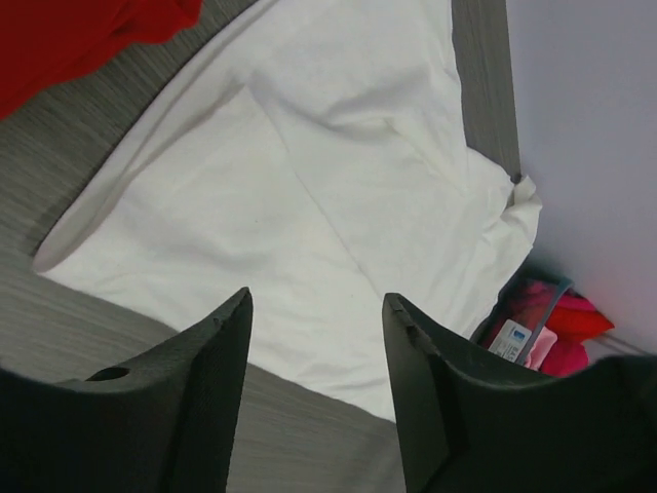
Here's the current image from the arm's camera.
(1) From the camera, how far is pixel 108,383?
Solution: 6.4 cm
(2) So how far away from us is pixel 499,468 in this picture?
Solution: 6.1 cm
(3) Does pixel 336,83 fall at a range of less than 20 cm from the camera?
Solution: No
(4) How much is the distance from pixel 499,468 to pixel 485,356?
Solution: 2.7 cm
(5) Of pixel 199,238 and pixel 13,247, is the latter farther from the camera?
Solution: No
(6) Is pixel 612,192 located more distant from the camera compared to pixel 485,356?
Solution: Yes
